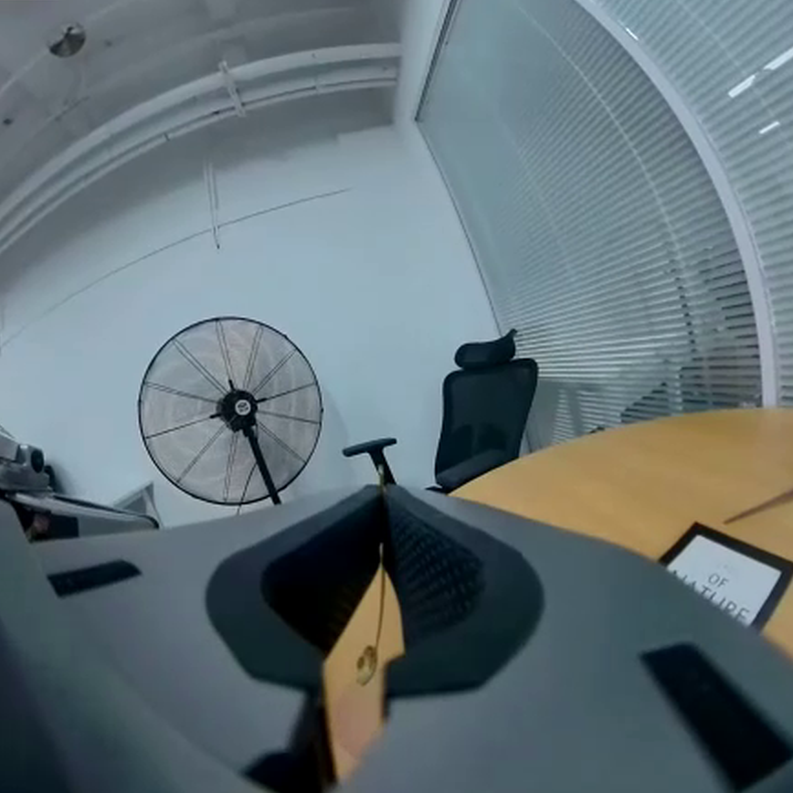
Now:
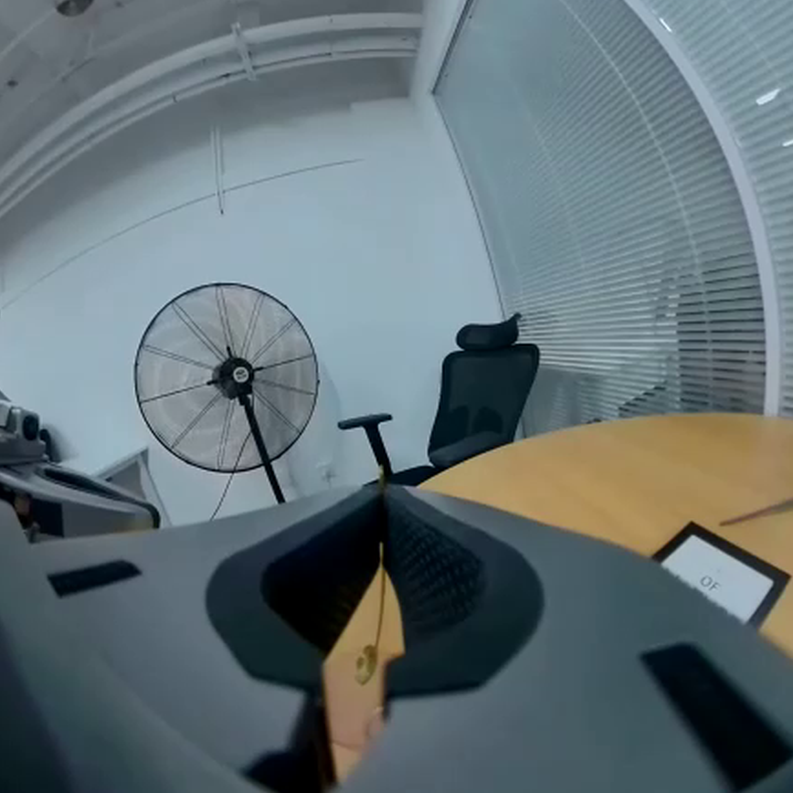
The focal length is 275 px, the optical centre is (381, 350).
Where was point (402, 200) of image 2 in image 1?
[393, 226]
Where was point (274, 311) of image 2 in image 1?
[275, 342]
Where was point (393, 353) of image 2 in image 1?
[394, 377]
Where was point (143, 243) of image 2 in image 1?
[142, 280]
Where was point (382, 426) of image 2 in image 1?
[387, 450]
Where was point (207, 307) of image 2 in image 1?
[208, 342]
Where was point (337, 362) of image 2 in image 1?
[338, 389]
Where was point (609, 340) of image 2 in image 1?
[605, 348]
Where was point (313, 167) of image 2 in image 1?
[304, 199]
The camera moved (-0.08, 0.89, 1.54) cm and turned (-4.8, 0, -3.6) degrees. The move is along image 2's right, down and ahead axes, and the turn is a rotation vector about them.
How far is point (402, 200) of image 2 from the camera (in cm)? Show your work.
In image 1: (393, 226)
Lens distortion: too large to triangulate
Estimated depth ≈ 143.7 cm
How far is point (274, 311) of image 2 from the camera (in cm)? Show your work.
In image 1: (275, 342)
Lens distortion: small
Without the rotation = (275, 342) rotated by (4.8, 0, 3.6) degrees = (276, 312)
Shift in x = 276 − 274 = 2 px, too small to triangulate
Estimated depth ≈ 109.4 cm
